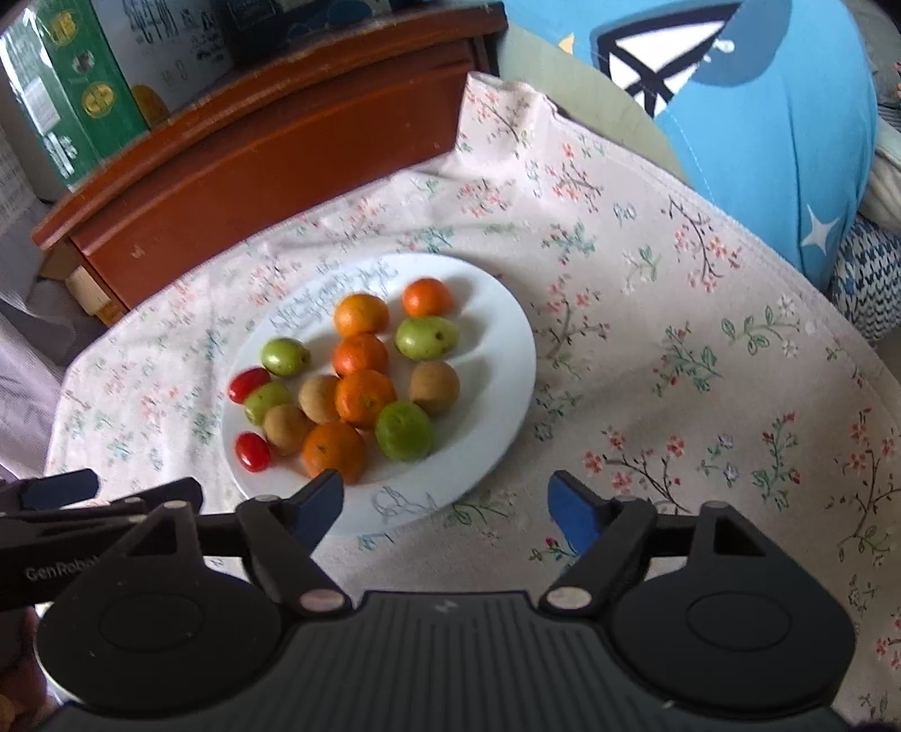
- How wide should I open the fingers to get around the green fruit at (405, 433)? Roughly is fine.
- 29 mm
- how far away is the large orange at (364, 392) from the camera in this shot
Roughly is fine.
- 217 mm
- I'd like to know which is nearer the camera: the white plate at (493, 357) or the green fruit at (405, 433).
- the green fruit
